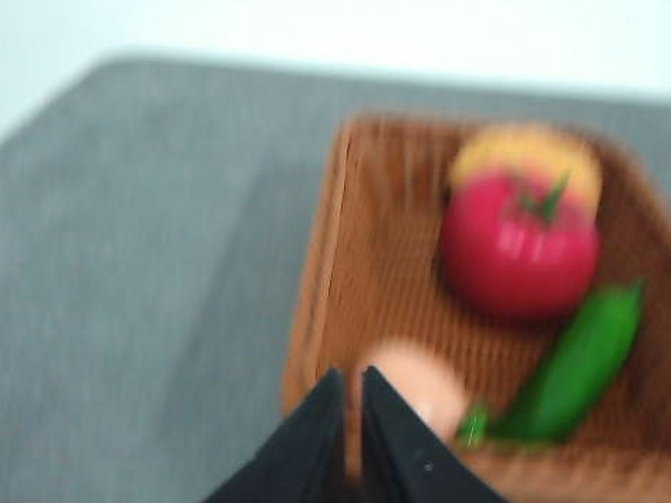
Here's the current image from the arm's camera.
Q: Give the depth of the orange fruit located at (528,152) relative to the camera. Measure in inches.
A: Around 15.5 in.
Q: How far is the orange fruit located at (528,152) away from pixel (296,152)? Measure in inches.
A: 8.4 in or so.
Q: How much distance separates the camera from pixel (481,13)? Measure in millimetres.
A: 693 mm, roughly.
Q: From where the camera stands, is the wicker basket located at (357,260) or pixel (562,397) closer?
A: Pixel (562,397) is nearer the lens.
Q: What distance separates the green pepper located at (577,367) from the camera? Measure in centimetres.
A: About 28.6 cm from the camera.
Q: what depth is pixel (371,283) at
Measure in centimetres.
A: About 36.7 cm.
